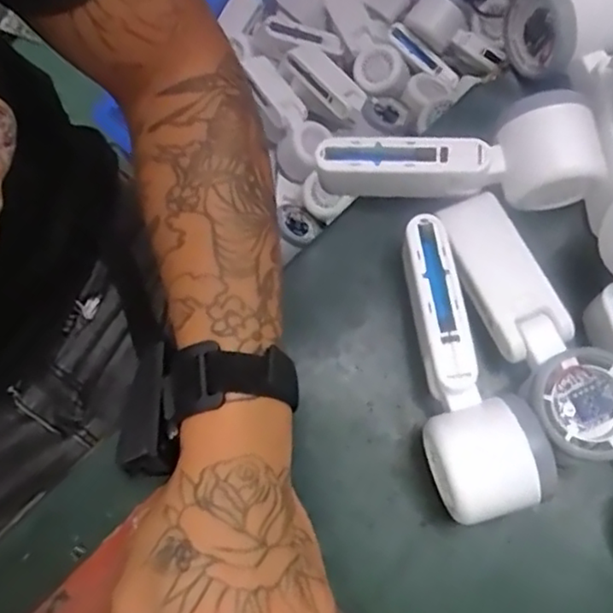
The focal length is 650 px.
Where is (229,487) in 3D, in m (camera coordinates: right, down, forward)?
(-0.035, 0.083, 0.298)

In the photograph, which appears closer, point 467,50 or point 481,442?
point 481,442

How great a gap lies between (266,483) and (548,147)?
248mm

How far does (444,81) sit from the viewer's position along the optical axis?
2.389 feet

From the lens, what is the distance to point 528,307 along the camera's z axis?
0.369m

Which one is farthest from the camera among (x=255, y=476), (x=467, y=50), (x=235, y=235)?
(x=467, y=50)

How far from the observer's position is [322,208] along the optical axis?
2.361ft

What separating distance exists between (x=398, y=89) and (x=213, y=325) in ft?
1.631

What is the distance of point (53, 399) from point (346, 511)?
0.265m

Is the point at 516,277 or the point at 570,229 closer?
the point at 516,277

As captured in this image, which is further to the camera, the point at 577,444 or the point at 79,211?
the point at 79,211

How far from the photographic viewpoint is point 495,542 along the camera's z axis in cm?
36.9

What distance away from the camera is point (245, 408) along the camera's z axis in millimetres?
319

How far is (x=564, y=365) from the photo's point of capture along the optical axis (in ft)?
1.129

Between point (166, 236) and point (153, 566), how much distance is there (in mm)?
169

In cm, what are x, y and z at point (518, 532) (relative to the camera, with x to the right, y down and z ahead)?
(12.1, 12.8, 37.1)

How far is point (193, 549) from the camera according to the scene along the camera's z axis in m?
0.281

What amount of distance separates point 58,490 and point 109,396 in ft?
0.538

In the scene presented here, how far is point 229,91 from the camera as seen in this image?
373 mm

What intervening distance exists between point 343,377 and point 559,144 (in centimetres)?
18.5

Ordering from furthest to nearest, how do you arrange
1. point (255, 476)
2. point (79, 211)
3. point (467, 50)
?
point (467, 50) → point (79, 211) → point (255, 476)

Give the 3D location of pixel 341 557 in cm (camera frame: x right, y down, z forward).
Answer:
(1.9, 14.1, 36.7)

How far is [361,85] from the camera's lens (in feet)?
2.434
